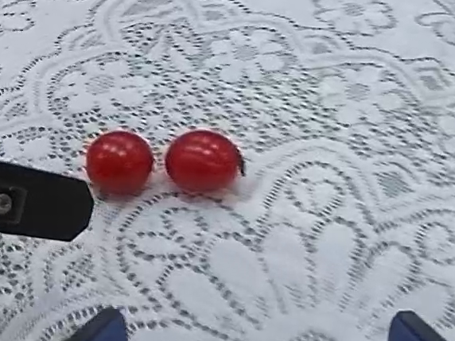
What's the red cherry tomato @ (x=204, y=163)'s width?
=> Maybe 3.3 cm.
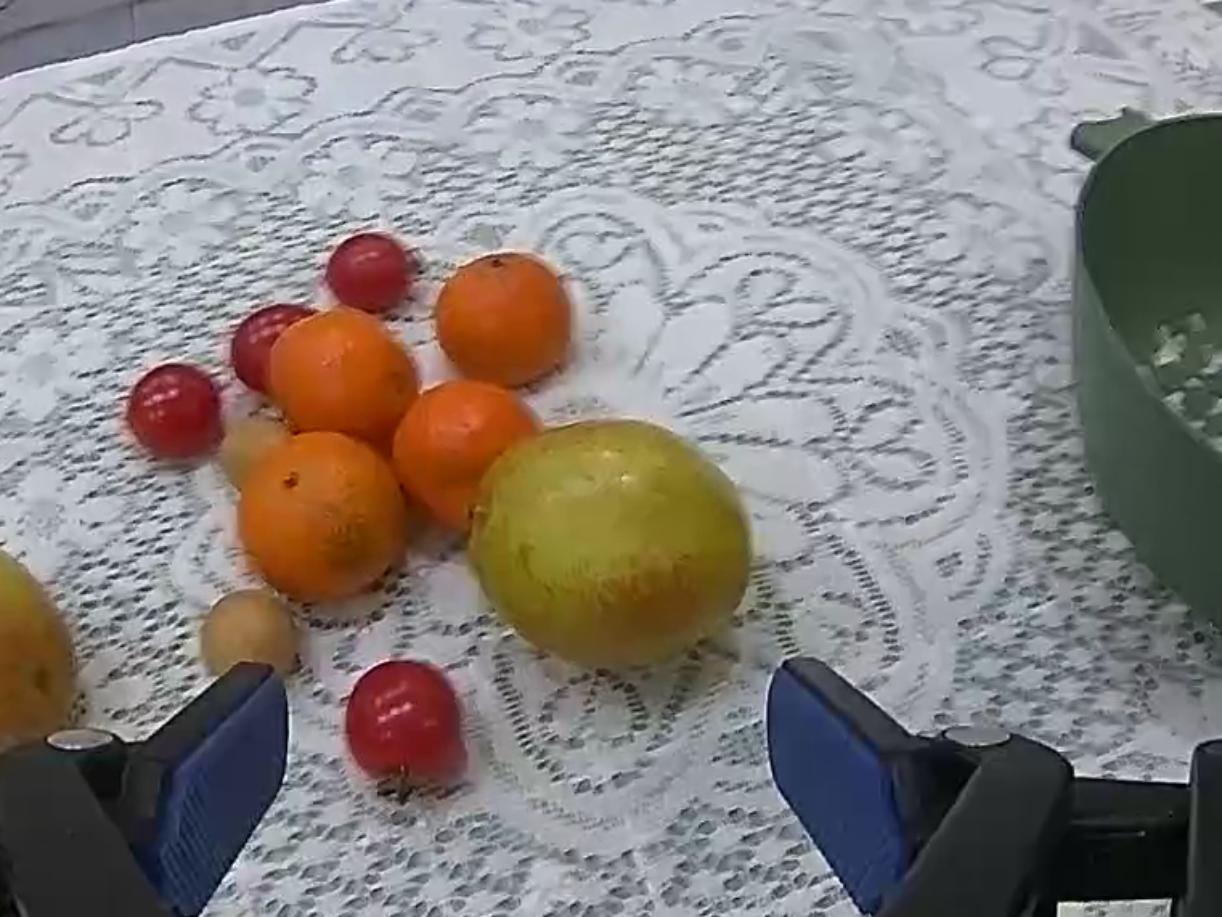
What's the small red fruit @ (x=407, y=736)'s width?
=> Maybe 2.8 cm.
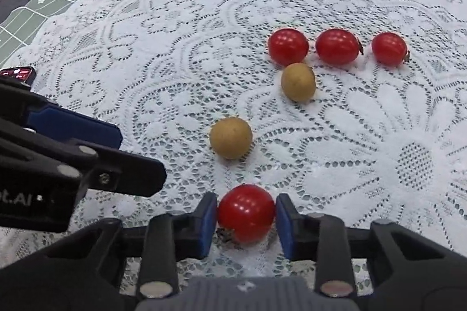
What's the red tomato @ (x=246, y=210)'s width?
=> Maybe 2.7 cm.
